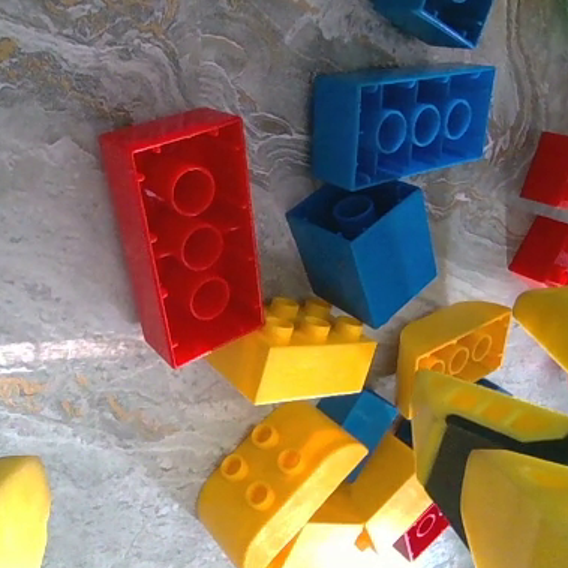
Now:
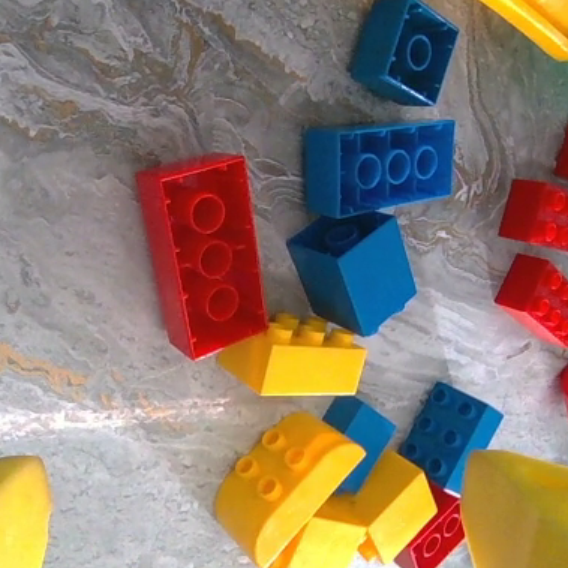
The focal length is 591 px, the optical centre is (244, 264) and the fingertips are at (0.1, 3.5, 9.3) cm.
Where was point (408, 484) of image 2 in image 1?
[409, 477]
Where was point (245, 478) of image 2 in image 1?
[232, 480]
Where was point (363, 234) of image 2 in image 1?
[381, 211]
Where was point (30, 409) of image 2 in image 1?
out of view
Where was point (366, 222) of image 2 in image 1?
[385, 196]
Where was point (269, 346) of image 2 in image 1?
[265, 348]
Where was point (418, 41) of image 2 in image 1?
out of view
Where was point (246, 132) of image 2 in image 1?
[242, 80]
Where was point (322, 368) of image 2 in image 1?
[325, 368]
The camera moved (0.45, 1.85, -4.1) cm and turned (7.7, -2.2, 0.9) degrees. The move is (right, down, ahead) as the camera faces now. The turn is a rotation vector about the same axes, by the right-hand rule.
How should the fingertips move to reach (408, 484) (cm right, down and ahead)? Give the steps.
In image 1: (409, 477)
Lens distortion: small
Corrected for the turn = (409, 477) rotated by (-7.7, 2.2, -0.9) degrees = (449, 572)
Shift in y = 572 - 484 = 88 px
Pixels from centre = 572 - 264 = 308 px
Depth = (focal length * move down - pixels from centre * move ahead) / shift = (591 * 1.85 - 308 * (-4.1)) / 88 = (1093.35 - (-1262.8)) / 88 = 2356.15 / 88 = 26.8 cm
Right of the camera = (x - centre x) * depth / focal length = (408 - 244) * 26.8 / 591 = 7.4 cm
Down from the camera = (y - centre y) * depth / focal length = (484 - 264) * 26.8 / 591 = 10.0 cm
From the fingertips = (right, down, depth) - fingertips = (7.4, 10.0, 26.8) - (0.1, 3.5, 9.3) = (7.3, 6.5, 17.5) cm
Between the fingers? no
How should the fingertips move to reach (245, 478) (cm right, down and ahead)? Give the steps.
In image 1: (232, 480)
Lens distortion: small
Corrected for the turn = (232, 480) rotated by (-7.7, 2.2, -0.9) degrees = (259, 575)
Shift in y = 575 - 478 = 97 px
Pixels from centre = 575 - 264 = 311 px
Depth = (focal length * move down - pixels from centre * move ahead) / shift = (591 * 1.85 - 311 * (-4.1)) / 97 = (1093.35 - (-1275.1)) / 97 = 2368.45 / 97 = 24.4 cm
Right of the camera = (x - centre x) * depth / focal length = (245 - 244) * 24.4 / 591 = 0.0 cm
Down from the camera = (y - centre y) * depth / focal length = (478 - 264) * 24.4 / 591 = 8.8 cm
From the fingertips = (right, down, depth) - fingertips = (0.0, 8.8, 24.4) - (0.1, 3.5, 9.3) = (-0.1, 5.3, 15.1) cm
Between the fingers? no
